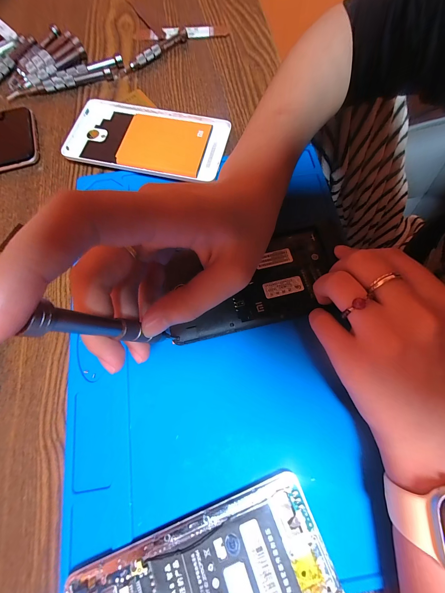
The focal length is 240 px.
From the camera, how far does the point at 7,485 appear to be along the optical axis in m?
0.15

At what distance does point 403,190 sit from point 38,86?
0.50 meters

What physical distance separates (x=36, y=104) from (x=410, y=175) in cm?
59.4

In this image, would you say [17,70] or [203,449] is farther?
[17,70]

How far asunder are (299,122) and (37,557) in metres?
0.32

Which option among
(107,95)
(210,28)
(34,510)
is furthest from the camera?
(210,28)

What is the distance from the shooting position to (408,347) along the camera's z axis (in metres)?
0.11

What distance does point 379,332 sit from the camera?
0.388 feet

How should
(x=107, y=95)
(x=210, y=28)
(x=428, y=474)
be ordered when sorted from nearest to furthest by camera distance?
(x=428, y=474), (x=107, y=95), (x=210, y=28)

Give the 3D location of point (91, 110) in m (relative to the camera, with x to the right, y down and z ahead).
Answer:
(-0.136, -0.193, 0.244)

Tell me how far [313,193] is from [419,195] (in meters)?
0.39

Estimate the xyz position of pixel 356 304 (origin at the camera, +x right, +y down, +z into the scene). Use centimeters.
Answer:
(6.9, 0.4, 12.1)

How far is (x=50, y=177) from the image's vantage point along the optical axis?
230 mm

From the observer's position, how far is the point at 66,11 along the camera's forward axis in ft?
1.06

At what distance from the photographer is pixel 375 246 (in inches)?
14.94

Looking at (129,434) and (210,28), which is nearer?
(129,434)

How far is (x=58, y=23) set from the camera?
32.1 centimetres

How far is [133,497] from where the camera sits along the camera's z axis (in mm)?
145

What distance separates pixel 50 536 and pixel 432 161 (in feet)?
2.18

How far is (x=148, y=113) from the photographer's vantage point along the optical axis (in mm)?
241

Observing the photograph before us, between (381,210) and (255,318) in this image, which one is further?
(381,210)

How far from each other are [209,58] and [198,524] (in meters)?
0.44

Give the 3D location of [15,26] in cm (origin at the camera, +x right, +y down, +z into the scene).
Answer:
(-30.6, -40.0, 34.8)
